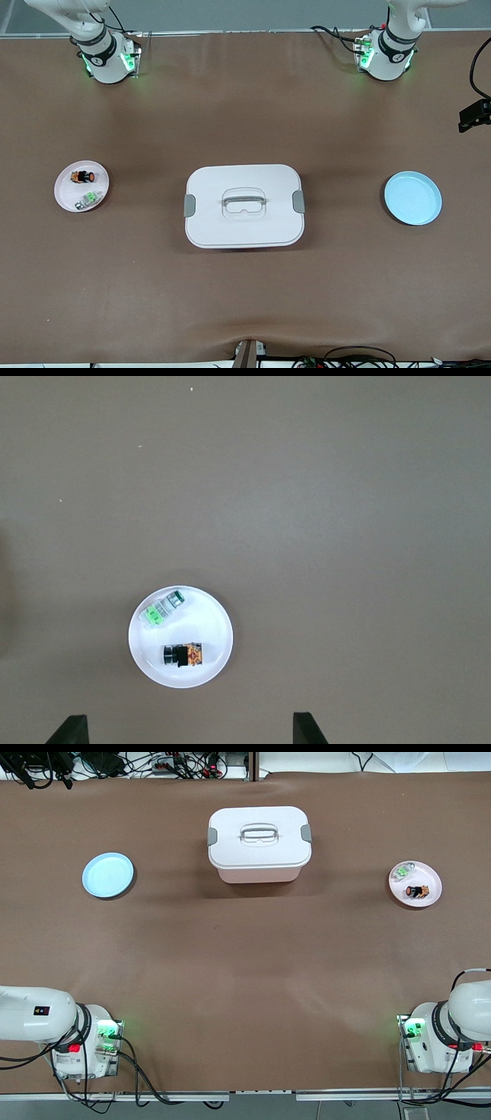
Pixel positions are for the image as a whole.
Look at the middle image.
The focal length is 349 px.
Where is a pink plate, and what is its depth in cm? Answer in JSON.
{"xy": [216, 623], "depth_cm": 62.5}
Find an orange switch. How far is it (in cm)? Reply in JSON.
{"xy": [183, 656], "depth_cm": 60.6}
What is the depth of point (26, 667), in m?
0.642
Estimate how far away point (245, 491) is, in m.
0.601
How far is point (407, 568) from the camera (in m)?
0.612
